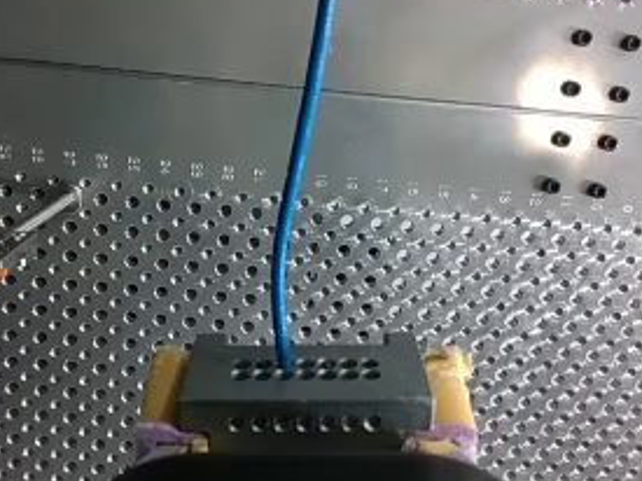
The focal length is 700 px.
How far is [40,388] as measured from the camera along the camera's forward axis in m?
0.49

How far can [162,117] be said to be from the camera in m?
0.44

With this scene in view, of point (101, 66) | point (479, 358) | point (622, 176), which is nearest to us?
point (101, 66)

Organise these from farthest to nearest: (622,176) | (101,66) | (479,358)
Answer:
(479,358) > (622,176) > (101,66)

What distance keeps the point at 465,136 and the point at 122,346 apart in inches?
10.54

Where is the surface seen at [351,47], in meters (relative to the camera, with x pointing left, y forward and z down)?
(-0.018, 0.432, -0.116)

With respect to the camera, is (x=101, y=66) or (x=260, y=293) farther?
(x=260, y=293)

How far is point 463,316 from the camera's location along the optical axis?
18.96 inches

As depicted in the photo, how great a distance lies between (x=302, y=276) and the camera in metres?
0.47

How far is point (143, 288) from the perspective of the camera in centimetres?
46.7

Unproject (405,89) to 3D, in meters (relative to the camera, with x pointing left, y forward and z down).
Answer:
(-0.052, 0.440, -0.093)

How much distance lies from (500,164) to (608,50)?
9.1 cm

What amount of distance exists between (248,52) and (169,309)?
6.92 inches

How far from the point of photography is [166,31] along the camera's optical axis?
42.5 centimetres

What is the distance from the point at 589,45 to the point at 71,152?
325mm

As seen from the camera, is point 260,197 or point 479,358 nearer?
point 260,197

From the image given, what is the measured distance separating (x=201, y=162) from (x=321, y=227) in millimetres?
87

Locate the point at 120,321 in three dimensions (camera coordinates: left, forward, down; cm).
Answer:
(13.7, 47.2, 5.5)

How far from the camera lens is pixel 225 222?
457 millimetres

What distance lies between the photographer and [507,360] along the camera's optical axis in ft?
1.61

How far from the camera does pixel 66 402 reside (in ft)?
1.60

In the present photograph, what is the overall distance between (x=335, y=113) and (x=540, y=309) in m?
0.19
